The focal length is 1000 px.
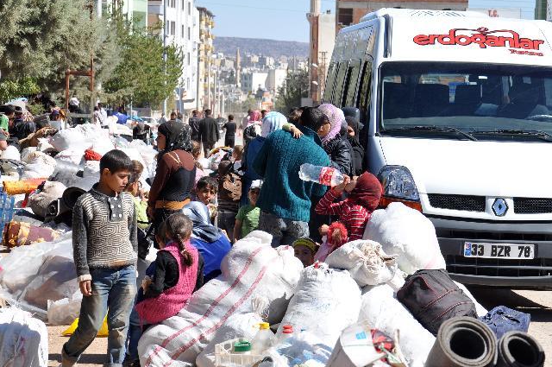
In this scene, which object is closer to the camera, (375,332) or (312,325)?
(375,332)

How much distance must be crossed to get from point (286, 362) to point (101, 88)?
4162 centimetres

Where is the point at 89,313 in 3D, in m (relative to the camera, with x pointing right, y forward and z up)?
(-1.16, 6.25, -0.81)

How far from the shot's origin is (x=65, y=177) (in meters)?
14.5

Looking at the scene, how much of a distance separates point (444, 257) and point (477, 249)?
291 millimetres

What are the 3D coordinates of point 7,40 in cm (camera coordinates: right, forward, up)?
(-543, 2038, 289)

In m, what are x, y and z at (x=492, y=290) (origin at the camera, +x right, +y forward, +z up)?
(2.34, 10.78, -1.15)

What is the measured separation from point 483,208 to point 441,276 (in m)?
1.92

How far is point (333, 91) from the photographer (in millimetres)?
13114

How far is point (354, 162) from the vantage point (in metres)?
9.34

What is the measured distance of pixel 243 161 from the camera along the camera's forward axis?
10796 mm

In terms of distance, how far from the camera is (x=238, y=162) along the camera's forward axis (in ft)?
40.7

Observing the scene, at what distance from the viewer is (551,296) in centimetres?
1063

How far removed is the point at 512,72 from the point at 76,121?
994 inches

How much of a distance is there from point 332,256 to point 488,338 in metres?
2.68

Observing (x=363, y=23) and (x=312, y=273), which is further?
(x=363, y=23)

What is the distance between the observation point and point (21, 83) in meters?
34.0

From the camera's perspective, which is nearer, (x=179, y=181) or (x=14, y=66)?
(x=179, y=181)

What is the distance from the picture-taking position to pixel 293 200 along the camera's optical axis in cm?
804

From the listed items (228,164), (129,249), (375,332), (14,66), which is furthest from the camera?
(14,66)

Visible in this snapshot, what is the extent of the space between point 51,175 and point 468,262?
26.4 feet

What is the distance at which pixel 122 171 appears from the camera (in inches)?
247

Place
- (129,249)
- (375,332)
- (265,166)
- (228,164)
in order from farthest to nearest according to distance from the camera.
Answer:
(228,164)
(265,166)
(129,249)
(375,332)
